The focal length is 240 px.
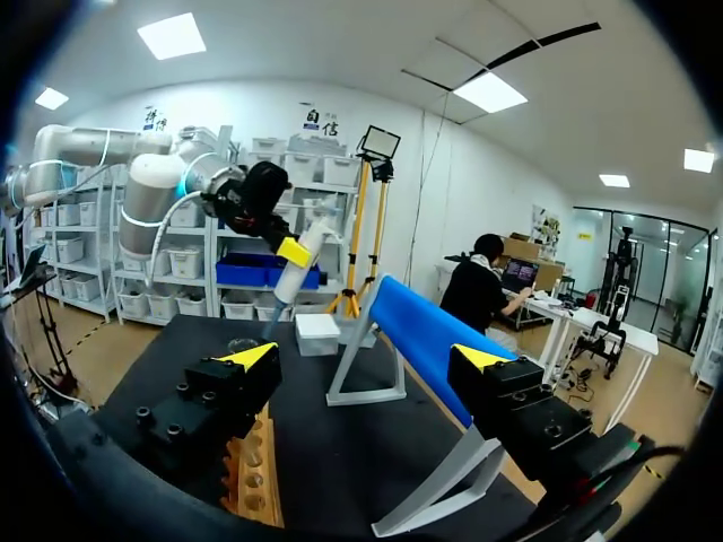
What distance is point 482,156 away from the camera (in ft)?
9.253

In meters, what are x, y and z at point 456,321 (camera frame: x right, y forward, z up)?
(0.086, 0.210, -0.054)

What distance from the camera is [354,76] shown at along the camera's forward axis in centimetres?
187.7

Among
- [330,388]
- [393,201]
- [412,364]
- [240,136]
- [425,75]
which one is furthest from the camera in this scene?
[393,201]

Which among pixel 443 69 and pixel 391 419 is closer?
pixel 391 419

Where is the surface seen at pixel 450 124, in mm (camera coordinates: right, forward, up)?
(1094, 2589, 1809)

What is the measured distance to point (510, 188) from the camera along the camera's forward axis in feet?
10.094

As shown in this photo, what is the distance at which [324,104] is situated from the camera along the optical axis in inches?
82.50

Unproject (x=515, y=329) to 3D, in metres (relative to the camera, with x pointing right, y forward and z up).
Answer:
(2.037, 2.699, -0.893)

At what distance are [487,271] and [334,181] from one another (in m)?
1.321

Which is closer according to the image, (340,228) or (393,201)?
(340,228)

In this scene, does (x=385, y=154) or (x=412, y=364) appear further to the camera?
(x=385, y=154)

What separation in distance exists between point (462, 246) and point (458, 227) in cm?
26.6

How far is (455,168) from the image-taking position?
272.1cm

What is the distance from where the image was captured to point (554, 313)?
3.877 feet

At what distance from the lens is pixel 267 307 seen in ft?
6.220

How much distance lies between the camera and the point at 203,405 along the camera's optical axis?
2.27 inches

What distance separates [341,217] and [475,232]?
184.5 cm

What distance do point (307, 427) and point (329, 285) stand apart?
1694 millimetres

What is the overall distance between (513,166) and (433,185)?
1.704m

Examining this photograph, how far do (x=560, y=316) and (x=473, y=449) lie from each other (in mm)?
1585

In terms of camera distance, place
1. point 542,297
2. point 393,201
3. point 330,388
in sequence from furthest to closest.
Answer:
1. point 393,201
2. point 542,297
3. point 330,388

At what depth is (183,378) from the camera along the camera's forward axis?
353mm
